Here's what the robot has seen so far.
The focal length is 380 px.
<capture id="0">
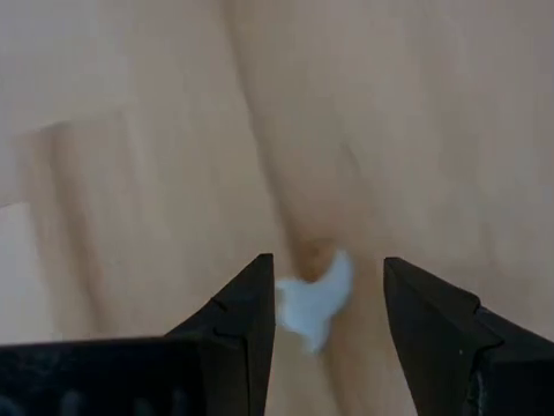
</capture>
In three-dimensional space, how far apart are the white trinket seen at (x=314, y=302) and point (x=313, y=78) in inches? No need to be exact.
3 inches

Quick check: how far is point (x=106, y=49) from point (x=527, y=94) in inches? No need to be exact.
6 inches

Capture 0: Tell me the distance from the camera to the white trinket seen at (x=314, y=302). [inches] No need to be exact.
5 inches

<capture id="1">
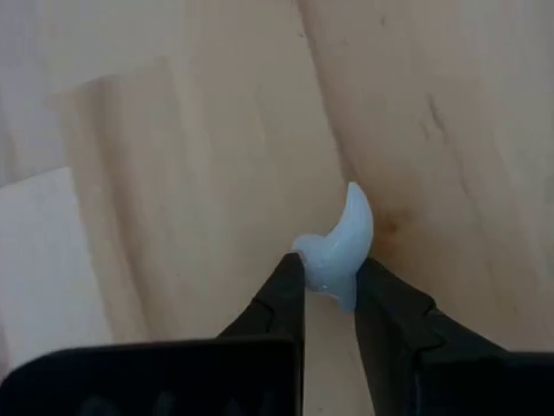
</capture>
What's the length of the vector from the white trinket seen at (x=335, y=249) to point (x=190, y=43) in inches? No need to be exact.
3 inches

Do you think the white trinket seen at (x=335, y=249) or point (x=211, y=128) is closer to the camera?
the white trinket seen at (x=335, y=249)

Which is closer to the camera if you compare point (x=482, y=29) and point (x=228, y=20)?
point (x=482, y=29)

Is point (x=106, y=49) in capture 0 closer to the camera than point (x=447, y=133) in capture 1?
no

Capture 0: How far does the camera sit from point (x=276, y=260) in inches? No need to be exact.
5 inches

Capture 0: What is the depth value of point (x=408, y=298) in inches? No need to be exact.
3 inches

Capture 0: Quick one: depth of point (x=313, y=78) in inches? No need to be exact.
6 inches

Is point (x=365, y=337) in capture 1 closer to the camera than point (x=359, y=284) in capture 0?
yes

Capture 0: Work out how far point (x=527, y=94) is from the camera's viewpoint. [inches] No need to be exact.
5 inches

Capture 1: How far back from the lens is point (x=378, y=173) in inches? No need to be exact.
4 inches

